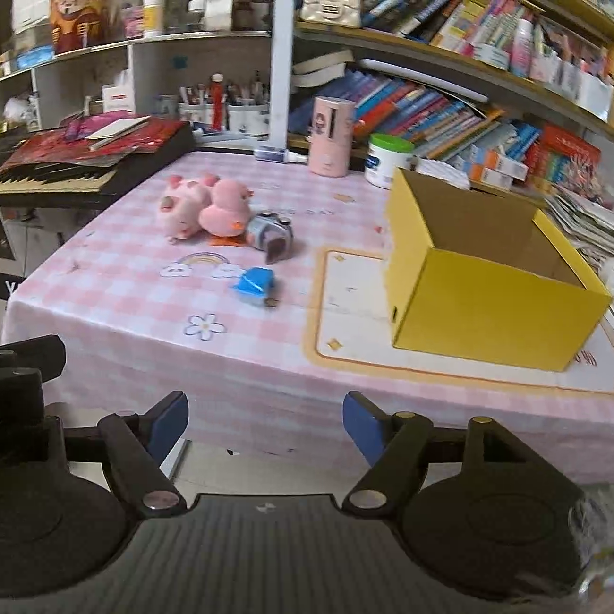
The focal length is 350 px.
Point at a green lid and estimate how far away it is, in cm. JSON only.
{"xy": [385, 141], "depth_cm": 61.8}
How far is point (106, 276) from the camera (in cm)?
40.9
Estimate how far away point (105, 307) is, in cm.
36.8
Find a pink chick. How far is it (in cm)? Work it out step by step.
Position in the image: (227, 216)
Edge pixels: (212, 202), (249, 219)
Apparent size = √((249 - 212)² + (219 - 202)²) = 41 px
Physical size ≈ 5.2 cm
Depth = focal length · physical size / apparent size = 350 · 5.2 / 41 = 44.4 cm
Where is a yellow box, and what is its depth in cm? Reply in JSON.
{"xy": [484, 280], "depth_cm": 26.6}
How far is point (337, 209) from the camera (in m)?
0.574
